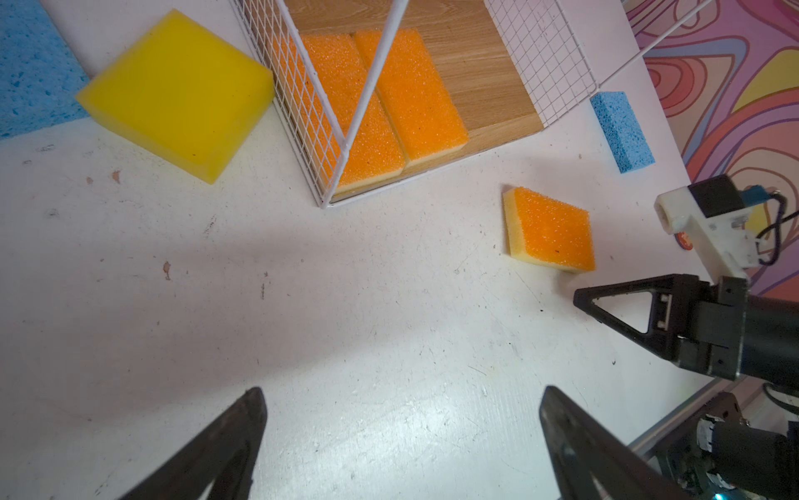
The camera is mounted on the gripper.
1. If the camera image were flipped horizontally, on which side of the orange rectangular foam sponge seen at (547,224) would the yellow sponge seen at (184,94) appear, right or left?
Right
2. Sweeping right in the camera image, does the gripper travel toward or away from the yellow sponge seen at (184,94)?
Away from
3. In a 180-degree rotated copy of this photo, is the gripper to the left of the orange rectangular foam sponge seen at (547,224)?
No
